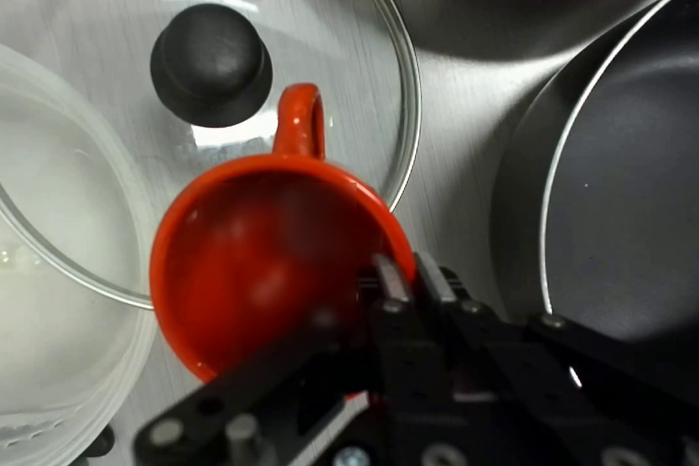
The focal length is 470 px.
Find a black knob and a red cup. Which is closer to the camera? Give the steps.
Black knob: pixel (213, 64), depth ~ 23.2 cm
Red cup: pixel (249, 259), depth ~ 20.9 cm
Compare the depths: 20.9 < 23.2
Closer: red cup
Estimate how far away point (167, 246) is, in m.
0.165
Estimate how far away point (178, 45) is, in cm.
23.2
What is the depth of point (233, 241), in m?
0.204
